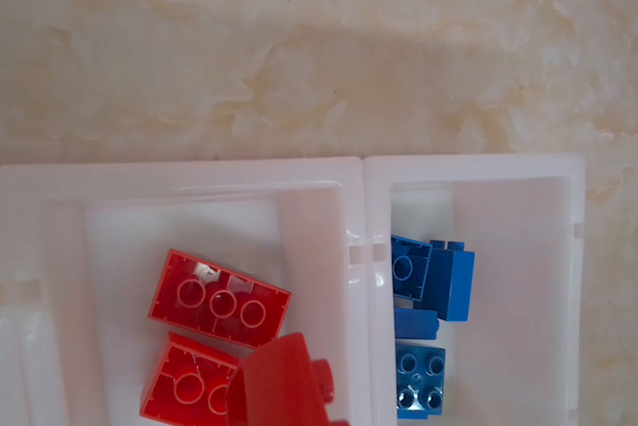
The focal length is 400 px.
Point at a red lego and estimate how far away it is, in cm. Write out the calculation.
Pixel: (210, 299)
Opposite edges: (159, 283), (281, 323)
Apparent span = sqrt((281 - 159)**2 + (323 - 283)**2) = 128 px
Real span ~ 6.3 cm
Distance from the camera = focal length * real span / apparent span = 400 * 6.3 / 128 = 19.7 cm
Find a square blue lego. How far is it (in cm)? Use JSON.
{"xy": [420, 361], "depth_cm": 20.4}
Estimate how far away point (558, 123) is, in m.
0.288
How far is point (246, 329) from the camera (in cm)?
20.2
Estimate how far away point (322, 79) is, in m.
0.227
